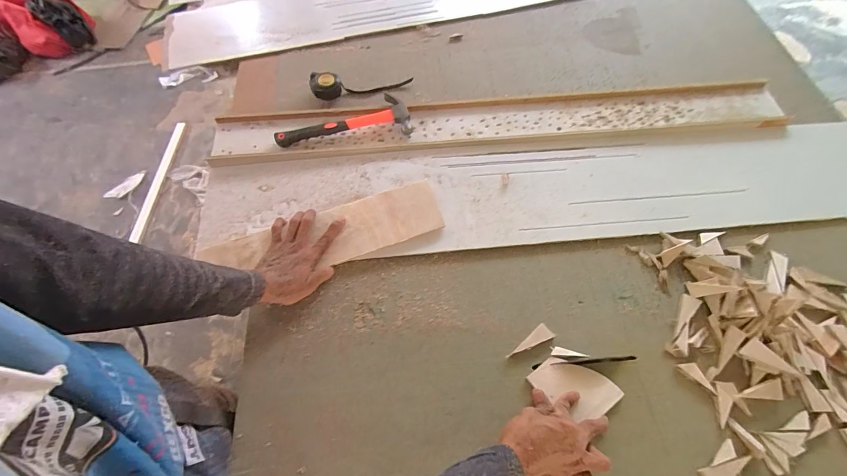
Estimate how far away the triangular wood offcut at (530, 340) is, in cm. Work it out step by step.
Opposite edges: (507, 358), (544, 323)
Actual size ≈ 8.0 cm
Size in pixels = sqrt((544 - 507)^2 + (358 - 323)^2) = 51 px
Focal length ≈ 360 px
Depth = focal length * actual size / size in pixels = 360 * 8.0 / 51 = 56.5 cm
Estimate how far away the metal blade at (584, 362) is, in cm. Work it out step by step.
Opposite edges: (531, 366), (636, 356)
Actual size ≈ 16.0 cm
Size in pixels = sqrt((636 - 531)^2 + (366 - 356)^2) = 105 px
Depth = focal length * actual size / size in pixels = 360 * 16.0 / 105 = 54.9 cm
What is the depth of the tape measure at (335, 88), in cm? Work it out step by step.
Opposite edges: (308, 82), (411, 82)
Actual size ≈ 22.4 cm
Size in pixels = 411 - 308 = 103 px
Depth = focal length * actual size / size in pixels = 360 * 22.4 / 103 = 78.3 cm
